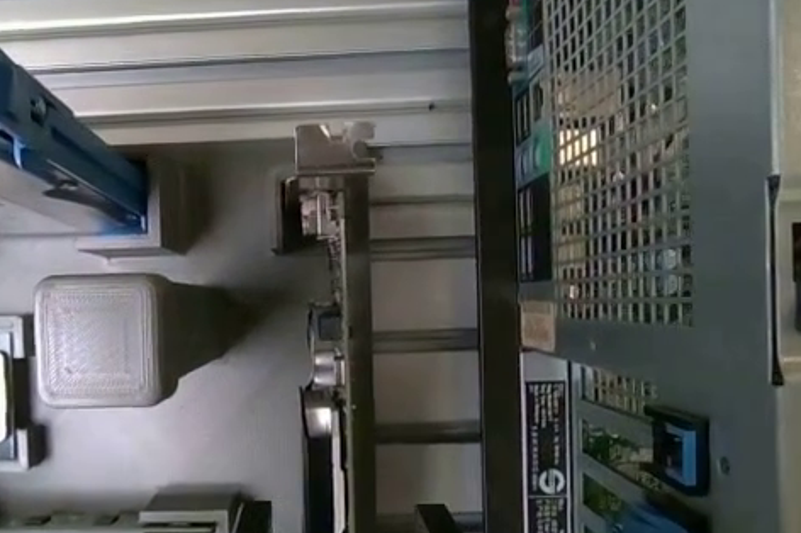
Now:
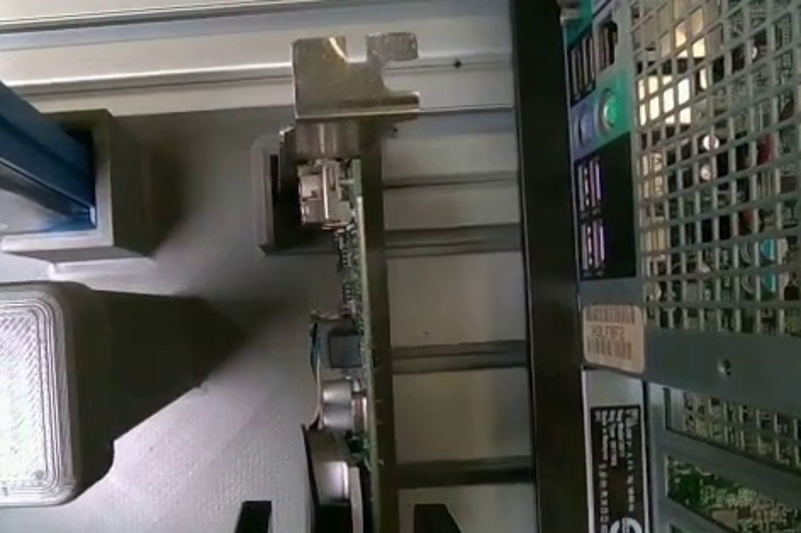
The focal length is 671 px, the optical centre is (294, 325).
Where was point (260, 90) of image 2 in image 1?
[271, 125]
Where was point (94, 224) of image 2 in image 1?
[145, 230]
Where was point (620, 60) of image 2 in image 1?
[544, 117]
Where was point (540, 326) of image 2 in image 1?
[488, 317]
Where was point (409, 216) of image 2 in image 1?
[390, 228]
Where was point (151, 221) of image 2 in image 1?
[185, 227]
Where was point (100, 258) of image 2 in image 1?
[147, 256]
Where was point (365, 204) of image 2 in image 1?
[350, 221]
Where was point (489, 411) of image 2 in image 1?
[449, 384]
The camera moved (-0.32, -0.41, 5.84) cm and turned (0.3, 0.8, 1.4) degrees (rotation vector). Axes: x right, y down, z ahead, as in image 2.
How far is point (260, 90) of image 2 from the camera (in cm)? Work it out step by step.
Match in image 1: (271, 125)
Lens distortion: small
Corrected for the turn = (271, 125) rotated by (-0.3, -0.8, -1.4) degrees = (257, 129)
Disparity in y = 129 − 90 = 39 px
Pixels from centre = 129 − 325 = -196 px
Depth = (focal length × move down − pixels from centre × move ahead) / disparity = (671 × (-0.41) − (-196) × 5.84) / 39 = (-275.11 − (-1144.64)) / 39 = 869.53 / 39 = 22.3 cm
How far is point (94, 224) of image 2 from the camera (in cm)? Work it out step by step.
Match in image 1: (145, 230)
Lens distortion: small
Corrected for the turn = (145, 230) rotated by (-0.3, -0.8, -1.4) degrees = (133, 237)
Disparity in x = 133 − 94 = 39 px
Pixels from centre = 133 − 294 = -161 px
Depth = (focal length × move right − pixels from centre × move ahead) / disparity = (671 × (-0.32) − (-161) × 5.84) / 39 = (-214.72 − (-940.24)) / 39 = 725.52 / 39 = 18.6 cm
